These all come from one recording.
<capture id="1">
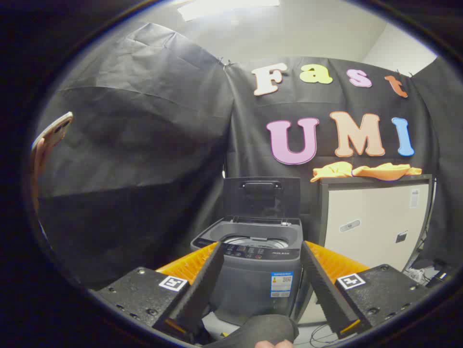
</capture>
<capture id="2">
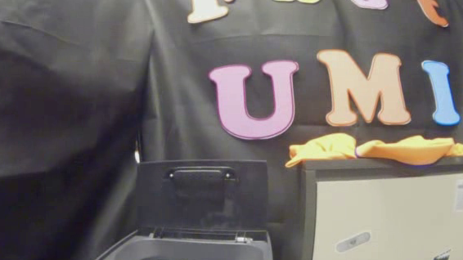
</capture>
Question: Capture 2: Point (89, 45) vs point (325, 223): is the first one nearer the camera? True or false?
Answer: False.

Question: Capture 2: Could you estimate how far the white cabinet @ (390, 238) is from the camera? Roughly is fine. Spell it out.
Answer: Three hundred twenty-five millimetres.

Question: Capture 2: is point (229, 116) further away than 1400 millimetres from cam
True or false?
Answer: False.

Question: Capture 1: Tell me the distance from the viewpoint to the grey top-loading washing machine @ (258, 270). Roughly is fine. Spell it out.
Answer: Three hundred fifty-nine millimetres.

